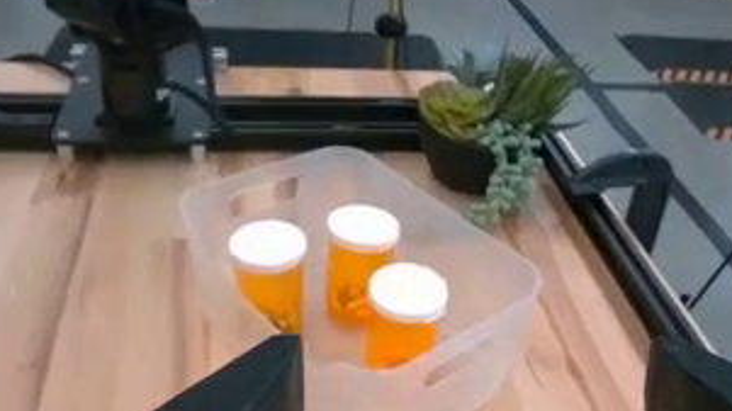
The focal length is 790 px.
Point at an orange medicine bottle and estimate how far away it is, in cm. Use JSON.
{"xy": [363, 227], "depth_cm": 49.3}
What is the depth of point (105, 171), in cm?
65.1
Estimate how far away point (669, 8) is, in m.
3.962
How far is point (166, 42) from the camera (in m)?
0.645
